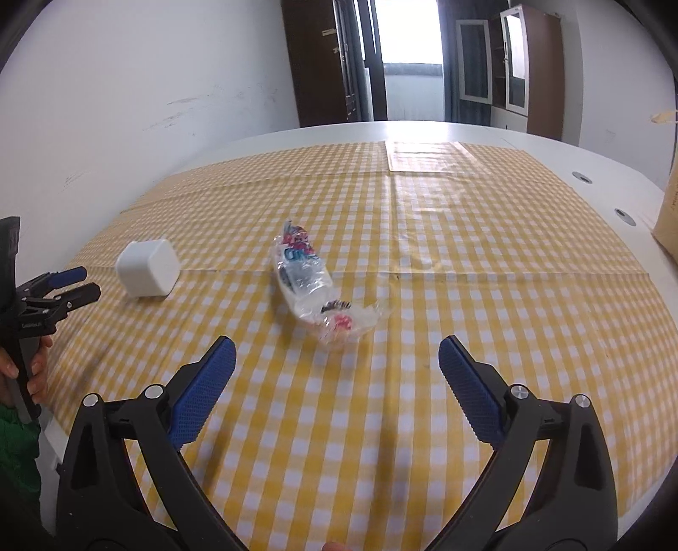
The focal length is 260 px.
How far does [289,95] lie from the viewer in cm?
183.6

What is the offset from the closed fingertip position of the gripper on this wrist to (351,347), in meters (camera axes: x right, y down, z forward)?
(0.010, 0.022, 0.059)

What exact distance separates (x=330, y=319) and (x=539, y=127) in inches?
96.83

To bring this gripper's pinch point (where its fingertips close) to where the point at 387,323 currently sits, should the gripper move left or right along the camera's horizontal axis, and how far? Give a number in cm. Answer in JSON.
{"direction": "right", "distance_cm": 3.9}

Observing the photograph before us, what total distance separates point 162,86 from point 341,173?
3.019 ft

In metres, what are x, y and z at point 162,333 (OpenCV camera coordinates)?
(-0.176, 0.066, 0.214)

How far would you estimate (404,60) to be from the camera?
8.015ft

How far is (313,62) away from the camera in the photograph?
169.4 cm

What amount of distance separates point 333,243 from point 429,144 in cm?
46.9

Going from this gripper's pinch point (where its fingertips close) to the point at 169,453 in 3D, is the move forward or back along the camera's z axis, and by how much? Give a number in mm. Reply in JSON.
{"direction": "back", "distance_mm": 87}

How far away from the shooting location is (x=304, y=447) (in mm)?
132

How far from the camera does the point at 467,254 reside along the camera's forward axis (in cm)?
25.2

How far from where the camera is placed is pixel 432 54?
2279 millimetres

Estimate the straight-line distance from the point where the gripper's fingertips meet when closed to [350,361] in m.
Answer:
0.06

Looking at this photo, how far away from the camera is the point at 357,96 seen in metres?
2.49

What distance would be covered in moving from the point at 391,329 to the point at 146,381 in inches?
8.75

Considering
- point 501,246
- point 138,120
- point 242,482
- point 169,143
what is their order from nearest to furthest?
point 242,482, point 501,246, point 138,120, point 169,143

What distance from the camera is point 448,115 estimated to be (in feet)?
8.36

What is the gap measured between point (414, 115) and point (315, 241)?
3.44 meters

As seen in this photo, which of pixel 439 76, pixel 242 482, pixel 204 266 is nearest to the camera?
pixel 242 482

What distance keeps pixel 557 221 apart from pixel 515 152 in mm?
380

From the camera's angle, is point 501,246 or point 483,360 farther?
point 501,246

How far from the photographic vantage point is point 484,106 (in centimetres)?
221.3

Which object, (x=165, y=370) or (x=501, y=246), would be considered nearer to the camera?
(x=165, y=370)

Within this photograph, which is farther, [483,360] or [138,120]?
[138,120]

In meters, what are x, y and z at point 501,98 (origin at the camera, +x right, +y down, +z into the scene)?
(1.670, -1.728, 1.815)

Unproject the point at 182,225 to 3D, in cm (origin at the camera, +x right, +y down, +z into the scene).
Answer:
(-27.3, -7.6, 39.7)
